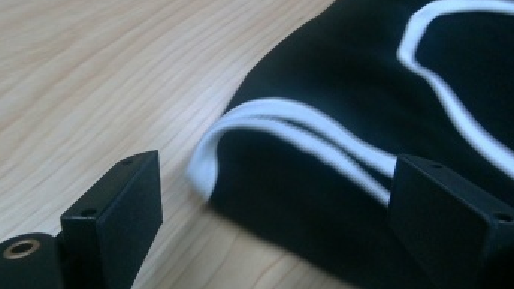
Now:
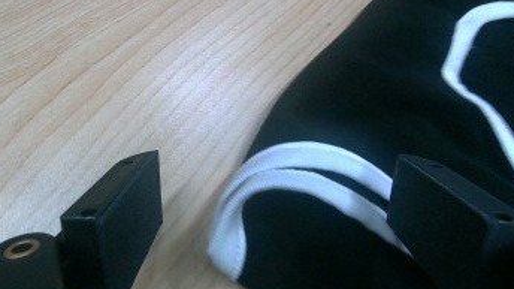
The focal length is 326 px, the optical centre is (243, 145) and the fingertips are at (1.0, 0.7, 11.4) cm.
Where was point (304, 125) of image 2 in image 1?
[273, 88]
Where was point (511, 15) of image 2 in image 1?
[464, 10]
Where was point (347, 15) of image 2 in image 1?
[317, 11]
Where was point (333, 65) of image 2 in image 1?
[299, 45]
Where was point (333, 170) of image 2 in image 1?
[300, 120]
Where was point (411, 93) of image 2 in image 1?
[368, 70]
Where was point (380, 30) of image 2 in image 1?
[342, 20]
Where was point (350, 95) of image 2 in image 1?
[314, 69]
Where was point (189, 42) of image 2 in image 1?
[179, 33]
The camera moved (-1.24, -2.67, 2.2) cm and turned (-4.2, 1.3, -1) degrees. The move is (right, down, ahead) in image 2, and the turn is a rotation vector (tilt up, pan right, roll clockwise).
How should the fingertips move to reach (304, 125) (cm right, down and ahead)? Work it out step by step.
Match in image 1: (273, 88)
Lens distortion: small
With the camera's turn undone = (273, 88) rotated by (4.2, -1.3, 1) degrees = (267, 64)
Parallax in y = 64 - 125 = -61 px
Pixels from centre = 64 - 145 = -81 px
Depth = (focal length * move down - pixels from centre * move ahead) / parallax = (326 * (-2.67) - (-81) * 2.2) / (-61) = (-870.42 - (-178.2)) / (-61) = -692.22 / (-61) = 11.3 cm
Right of the camera = (x - centre x) * depth / focal length = (304 - 243) * 11.3 / 326 = 2.1 cm
Down from the camera = (y - centre y) * depth / focal length = (125 - 145) * 11.3 / 326 = -0.7 cm
From the fingertips = (right, down, depth) - fingertips = (2.1, -0.7, 11.3) - (1.0, 0.7, 11.4) = (1.1, -1.4, -0.1) cm
Between the fingers? maybe
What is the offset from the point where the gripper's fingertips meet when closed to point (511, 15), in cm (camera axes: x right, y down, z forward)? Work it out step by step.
Match in image 1: (464, 10)
Lens distortion: small
With the camera's turn undone = (464, 10) rotated by (4.2, -1.3, 1) degrees = (463, -13)
Parallax in x = 463 - 511 = -48 px
Pixels from centre = 463 - 243 = 220 px
Depth = (focal length * move right - pixels from centre * move ahead) / parallax = (326 * (-1.24) - 220 * 2.2) / (-48) = (-404.24 - 484) / (-48) = -888.24 / (-48) = 18.5 cm
Right of the camera ≈ 15.4 cm
Down from the camera ≈ -7.5 cm
From the fingertips = (right, down, depth) - fingertips = (15.4, -7.5, 18.5) - (1.0, 0.7, 11.4) = (14.4, -8.2, 7.1) cm
Between the fingers? no
